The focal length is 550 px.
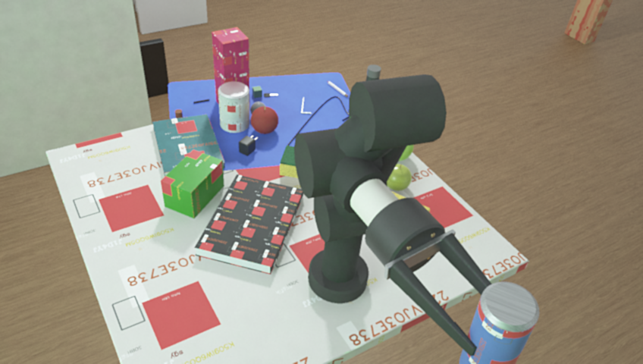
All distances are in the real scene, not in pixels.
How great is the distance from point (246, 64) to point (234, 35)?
0.076 m

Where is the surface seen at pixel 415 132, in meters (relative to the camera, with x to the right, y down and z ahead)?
(0.114, -0.060, 0.671)

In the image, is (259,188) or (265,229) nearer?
(265,229)

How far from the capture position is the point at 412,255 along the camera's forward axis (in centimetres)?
62.0

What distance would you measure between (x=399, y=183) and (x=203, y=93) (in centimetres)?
62.0

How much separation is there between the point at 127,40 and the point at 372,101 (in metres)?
2.039

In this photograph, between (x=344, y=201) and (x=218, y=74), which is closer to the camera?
(x=344, y=201)

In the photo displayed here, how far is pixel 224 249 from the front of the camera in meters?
1.074

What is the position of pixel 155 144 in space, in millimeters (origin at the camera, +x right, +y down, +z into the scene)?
(-401, -91, 1335)

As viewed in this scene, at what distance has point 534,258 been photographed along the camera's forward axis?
92.75 inches

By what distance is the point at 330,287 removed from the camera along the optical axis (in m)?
1.011

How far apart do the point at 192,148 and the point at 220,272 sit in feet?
1.215

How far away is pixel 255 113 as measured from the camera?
4.472 ft

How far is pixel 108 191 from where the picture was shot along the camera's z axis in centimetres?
120.3

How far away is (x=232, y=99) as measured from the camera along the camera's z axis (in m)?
1.319

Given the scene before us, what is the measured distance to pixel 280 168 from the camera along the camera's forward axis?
126.9 centimetres

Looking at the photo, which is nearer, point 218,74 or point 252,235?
point 252,235

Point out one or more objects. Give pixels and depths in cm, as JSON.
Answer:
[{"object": "can", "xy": [234, 107], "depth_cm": 133.4}, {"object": "box", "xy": [192, 183], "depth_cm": 112.9}, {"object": "book", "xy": [185, 139], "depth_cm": 132.8}]
